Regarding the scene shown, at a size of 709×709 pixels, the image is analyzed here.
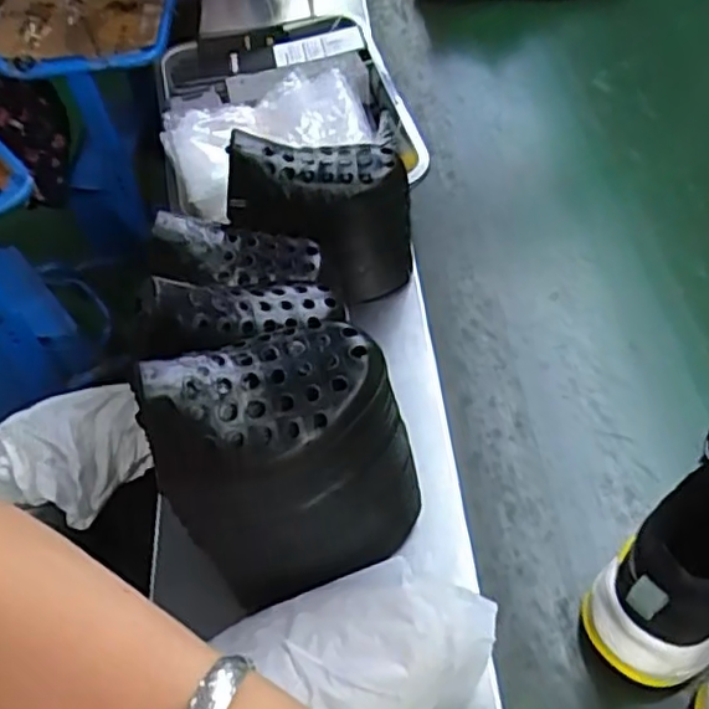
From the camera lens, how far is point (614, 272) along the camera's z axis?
29.55 inches

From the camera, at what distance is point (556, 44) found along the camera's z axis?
3.271 ft

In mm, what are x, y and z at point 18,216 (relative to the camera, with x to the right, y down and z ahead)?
(-706, -289, 1571)

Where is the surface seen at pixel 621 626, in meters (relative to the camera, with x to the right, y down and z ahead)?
(0.170, 0.173, 0.482)

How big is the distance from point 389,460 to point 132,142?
1.215 meters

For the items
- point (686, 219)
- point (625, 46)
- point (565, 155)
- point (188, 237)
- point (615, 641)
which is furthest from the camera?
point (625, 46)

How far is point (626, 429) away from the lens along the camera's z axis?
62.5cm

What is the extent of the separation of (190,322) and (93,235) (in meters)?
1.236

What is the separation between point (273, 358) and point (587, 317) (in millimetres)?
381

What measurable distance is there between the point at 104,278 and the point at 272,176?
1.142m

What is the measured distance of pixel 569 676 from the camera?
511 millimetres

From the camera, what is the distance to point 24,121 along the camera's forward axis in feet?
4.681

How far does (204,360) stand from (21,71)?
1.169 m

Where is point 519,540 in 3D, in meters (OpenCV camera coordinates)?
(0.125, 0.141, 0.572)

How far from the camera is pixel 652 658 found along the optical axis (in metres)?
0.479

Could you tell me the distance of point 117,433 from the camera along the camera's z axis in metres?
0.962

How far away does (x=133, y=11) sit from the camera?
135.7 centimetres

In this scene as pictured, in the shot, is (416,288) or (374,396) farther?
(416,288)

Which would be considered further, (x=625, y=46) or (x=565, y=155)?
(x=625, y=46)

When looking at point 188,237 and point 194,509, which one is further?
point 188,237

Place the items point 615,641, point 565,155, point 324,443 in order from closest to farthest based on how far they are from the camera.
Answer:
point 324,443 → point 615,641 → point 565,155

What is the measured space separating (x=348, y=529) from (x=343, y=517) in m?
0.015

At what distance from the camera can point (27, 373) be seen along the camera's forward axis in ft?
4.429
